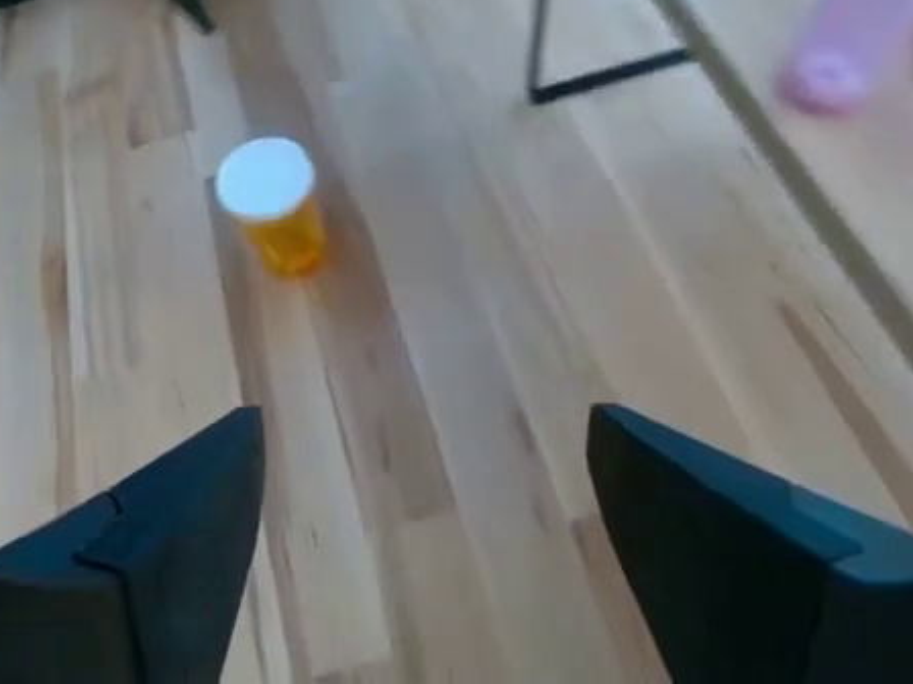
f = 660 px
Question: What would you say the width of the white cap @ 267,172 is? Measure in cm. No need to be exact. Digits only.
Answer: 5

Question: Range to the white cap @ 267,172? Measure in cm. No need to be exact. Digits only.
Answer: 31

